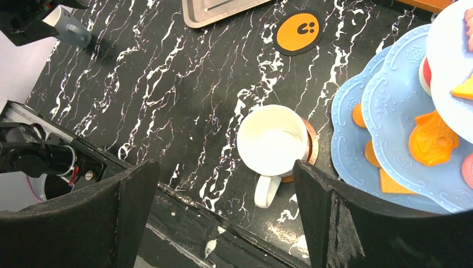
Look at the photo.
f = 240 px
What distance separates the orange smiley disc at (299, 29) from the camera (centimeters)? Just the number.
41.9
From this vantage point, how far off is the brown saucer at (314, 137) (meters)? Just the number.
0.364
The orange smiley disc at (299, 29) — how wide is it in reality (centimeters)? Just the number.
8.8
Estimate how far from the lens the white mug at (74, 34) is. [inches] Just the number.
21.8
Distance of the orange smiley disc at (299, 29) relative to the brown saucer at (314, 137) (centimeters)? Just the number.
19.6
